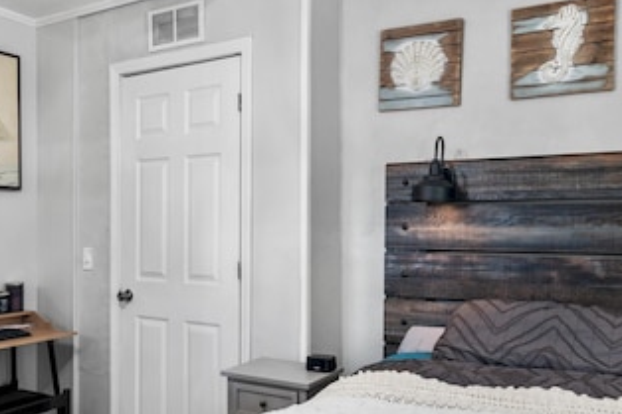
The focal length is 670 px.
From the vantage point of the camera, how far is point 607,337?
2.25 metres

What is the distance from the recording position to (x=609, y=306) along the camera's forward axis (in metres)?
2.56

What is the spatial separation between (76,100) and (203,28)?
3.09ft

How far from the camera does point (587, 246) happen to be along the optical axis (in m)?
2.62

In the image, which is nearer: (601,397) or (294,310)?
(601,397)

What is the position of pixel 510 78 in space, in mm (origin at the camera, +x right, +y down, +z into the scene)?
(813, -525, 2830)

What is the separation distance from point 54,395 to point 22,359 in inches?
14.7

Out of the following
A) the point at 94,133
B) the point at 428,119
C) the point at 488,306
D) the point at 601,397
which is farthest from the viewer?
the point at 94,133

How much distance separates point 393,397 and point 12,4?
2.98 metres

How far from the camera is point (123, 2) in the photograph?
353cm

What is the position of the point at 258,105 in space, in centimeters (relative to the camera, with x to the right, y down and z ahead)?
(-25, -46, 311)

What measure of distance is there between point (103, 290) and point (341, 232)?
54.7 inches

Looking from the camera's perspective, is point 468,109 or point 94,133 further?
point 94,133

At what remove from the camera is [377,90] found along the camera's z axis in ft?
10.2

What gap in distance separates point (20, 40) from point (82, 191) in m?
0.95

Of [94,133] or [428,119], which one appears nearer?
[428,119]

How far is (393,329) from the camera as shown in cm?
295

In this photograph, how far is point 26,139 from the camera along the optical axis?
3.81 m

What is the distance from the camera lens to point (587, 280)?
2.61 meters

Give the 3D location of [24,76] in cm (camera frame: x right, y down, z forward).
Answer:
(-166, -75, 381)

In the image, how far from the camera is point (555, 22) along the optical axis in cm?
275

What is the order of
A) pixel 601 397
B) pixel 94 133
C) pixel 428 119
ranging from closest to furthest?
pixel 601 397 < pixel 428 119 < pixel 94 133

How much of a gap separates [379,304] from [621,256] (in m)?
1.01
